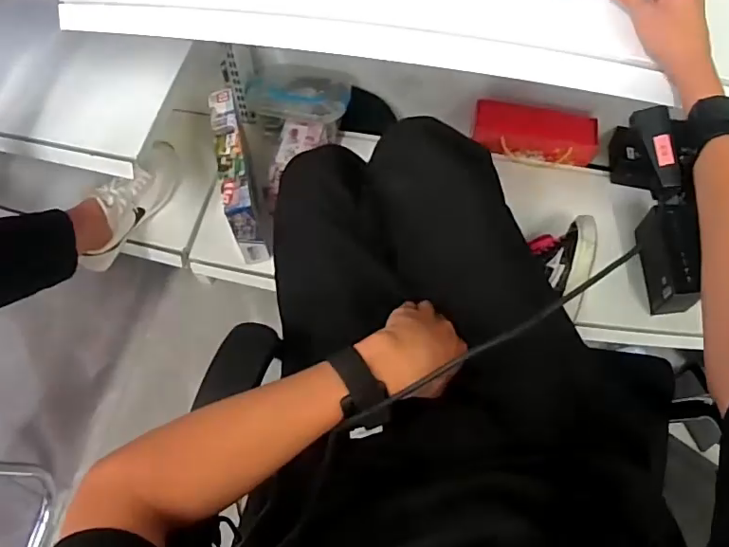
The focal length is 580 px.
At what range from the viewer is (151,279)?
1.176 m

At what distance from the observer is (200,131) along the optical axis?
118.3cm

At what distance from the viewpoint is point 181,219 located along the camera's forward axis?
43.63 inches

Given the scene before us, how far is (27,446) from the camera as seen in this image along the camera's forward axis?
1.037 m

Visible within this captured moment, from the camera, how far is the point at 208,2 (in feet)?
1.622

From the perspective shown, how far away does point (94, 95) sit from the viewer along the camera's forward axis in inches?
33.42

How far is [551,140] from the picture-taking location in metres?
1.131

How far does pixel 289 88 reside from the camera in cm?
116.0

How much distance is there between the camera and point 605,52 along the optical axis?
0.462 metres

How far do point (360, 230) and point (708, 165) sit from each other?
361 millimetres

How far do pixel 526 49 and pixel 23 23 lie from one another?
3.204ft

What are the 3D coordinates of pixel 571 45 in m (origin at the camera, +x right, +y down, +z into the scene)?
(0.189, -0.195, 0.466)

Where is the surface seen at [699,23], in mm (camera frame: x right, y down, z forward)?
(296, -198, 408)

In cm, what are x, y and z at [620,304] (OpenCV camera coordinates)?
(47.5, 7.4, 101.4)
